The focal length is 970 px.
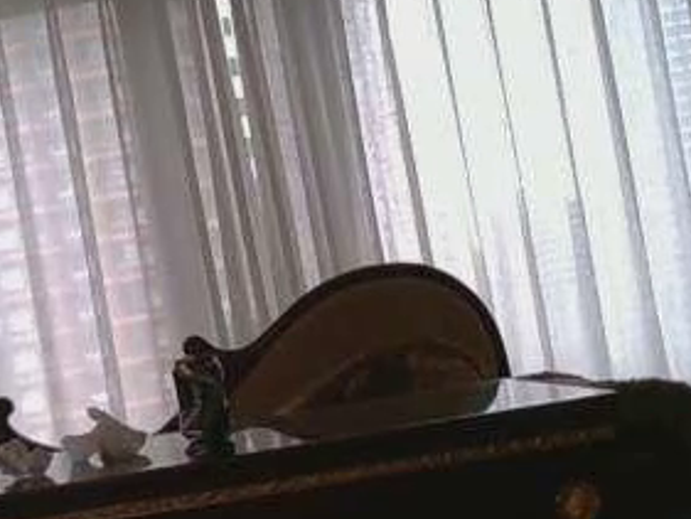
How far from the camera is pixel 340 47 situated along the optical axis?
3228 mm

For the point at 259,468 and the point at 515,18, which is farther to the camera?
the point at 515,18

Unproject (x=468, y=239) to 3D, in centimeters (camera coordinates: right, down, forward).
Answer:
(38.5, -5.7, 319.8)

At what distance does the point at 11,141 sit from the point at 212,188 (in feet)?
2.20

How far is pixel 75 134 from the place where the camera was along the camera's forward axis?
3.08 meters

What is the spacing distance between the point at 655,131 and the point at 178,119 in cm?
152.4

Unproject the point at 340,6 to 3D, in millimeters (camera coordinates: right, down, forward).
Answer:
(-26, -814, 3241)

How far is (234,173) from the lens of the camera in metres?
3.13

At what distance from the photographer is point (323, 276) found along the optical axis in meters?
3.14

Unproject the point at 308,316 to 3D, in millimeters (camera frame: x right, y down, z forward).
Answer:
(-99, 148, 2506)

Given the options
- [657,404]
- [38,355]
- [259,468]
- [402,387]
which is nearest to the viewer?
[259,468]

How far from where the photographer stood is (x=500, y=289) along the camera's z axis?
3.19 metres

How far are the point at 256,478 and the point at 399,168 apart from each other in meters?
2.40

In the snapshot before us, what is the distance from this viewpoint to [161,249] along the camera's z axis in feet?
10.09

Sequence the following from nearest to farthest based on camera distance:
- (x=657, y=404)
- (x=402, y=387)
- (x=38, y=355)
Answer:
(x=657, y=404)
(x=402, y=387)
(x=38, y=355)

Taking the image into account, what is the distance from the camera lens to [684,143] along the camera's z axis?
3290 millimetres

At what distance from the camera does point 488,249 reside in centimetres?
320.0

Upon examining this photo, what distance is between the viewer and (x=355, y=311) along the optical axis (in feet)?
8.16

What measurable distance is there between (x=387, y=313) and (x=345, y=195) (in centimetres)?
78.9

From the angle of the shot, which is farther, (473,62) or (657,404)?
(473,62)

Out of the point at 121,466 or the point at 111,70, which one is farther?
the point at 111,70

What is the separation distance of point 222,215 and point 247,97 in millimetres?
393

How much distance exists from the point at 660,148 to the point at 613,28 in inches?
16.31
